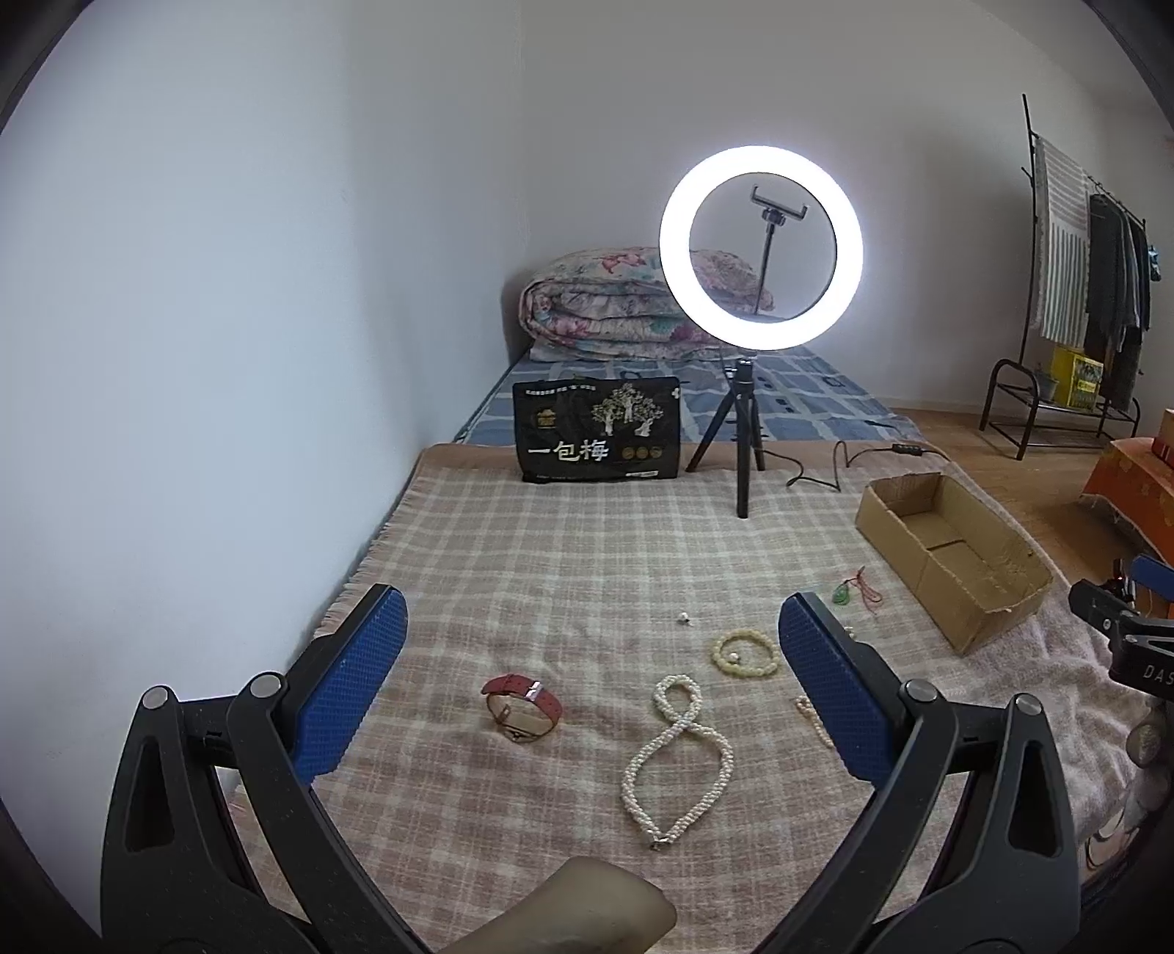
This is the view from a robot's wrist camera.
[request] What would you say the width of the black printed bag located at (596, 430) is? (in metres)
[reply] Approx. 0.143 metres
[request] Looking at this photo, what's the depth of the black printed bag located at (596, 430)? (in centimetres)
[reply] Approx. 62.5 centimetres
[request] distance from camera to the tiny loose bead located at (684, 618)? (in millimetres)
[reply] Approx. 408 millimetres
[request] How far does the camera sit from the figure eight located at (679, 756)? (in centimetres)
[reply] Approx. 28.2 centimetres
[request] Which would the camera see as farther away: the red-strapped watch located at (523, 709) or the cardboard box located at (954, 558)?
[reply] The cardboard box
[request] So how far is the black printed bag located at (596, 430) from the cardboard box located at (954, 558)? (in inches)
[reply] Approx. 20.6 inches
